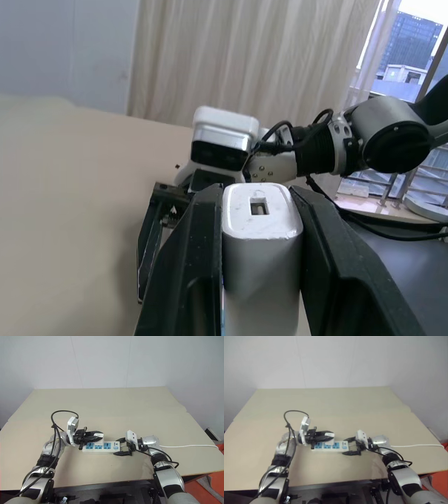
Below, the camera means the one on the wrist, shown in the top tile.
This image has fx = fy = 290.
How far does the camera sit from the white charger @ x=259, y=259? Approximately 3.0 inches.
How far does the camera sit from the point at x=285, y=32? Approximately 44.2 inches.
How far does the camera sit from the point at x=193, y=18? Approximately 43.5 inches.
How far does the camera sit from the point at x=200, y=35? Approximately 44.1 inches.
How far does the camera sit from the point at x=292, y=318? Approximately 3.3 inches.
How far does the camera sit from the point at x=96, y=299? Approximately 7.5 inches.
Compare the point at x=1, y=323 with the point at x=175, y=9: which one is closer to the camera? The point at x=1, y=323.
What's the distance between the point at x=1, y=323 and the white charger @ x=259, y=259? Approximately 6.8 inches.
